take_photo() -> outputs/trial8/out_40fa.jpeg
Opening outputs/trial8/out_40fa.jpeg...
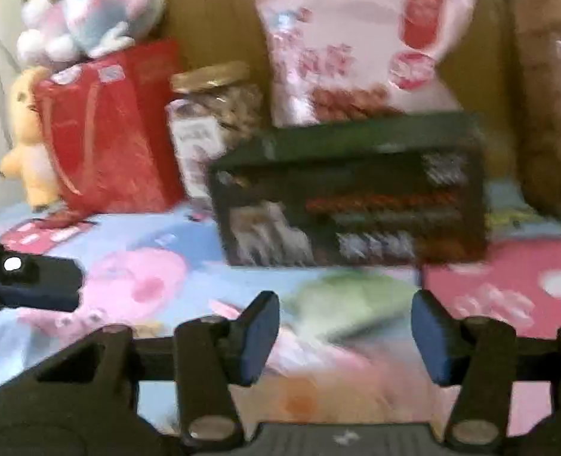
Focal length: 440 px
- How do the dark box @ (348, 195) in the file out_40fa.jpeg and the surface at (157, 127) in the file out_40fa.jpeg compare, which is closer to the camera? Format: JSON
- {"estimate": "dark box @ (348, 195) in the file out_40fa.jpeg"}
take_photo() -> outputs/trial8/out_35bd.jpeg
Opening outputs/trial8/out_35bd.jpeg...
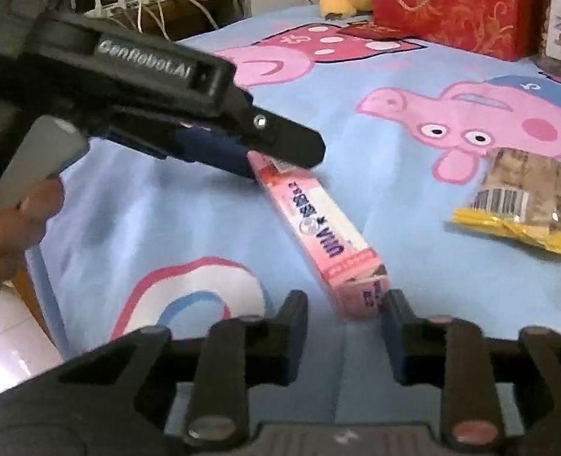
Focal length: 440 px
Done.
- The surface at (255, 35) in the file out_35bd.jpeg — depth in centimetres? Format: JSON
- {"estimate_cm": 53.9}
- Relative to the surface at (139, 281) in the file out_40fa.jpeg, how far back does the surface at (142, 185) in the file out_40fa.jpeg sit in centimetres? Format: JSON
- {"estimate_cm": 14.9}
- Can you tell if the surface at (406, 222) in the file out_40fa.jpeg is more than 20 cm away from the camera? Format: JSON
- {"estimate": true}
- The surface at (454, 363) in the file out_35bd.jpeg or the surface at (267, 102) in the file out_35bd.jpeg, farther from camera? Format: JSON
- {"estimate": "surface at (267, 102) in the file out_35bd.jpeg"}
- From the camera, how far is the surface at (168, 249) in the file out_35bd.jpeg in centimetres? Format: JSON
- {"estimate_cm": 21.7}
